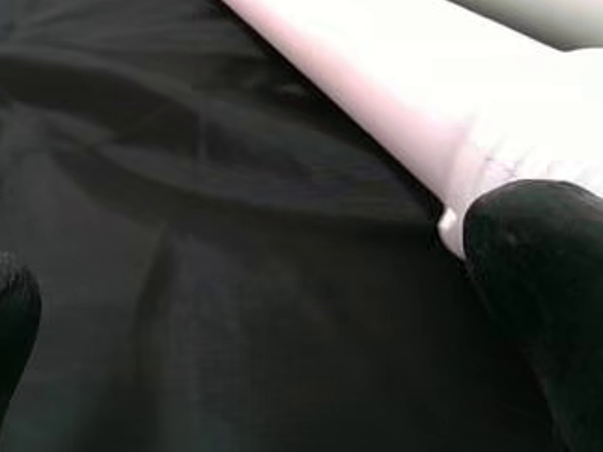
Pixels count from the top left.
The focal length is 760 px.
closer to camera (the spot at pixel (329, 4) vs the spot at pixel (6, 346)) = spot at pixel (6, 346)
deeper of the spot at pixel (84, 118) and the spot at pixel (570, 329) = spot at pixel (84, 118)
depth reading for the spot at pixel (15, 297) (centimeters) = 9
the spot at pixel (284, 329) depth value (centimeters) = 18
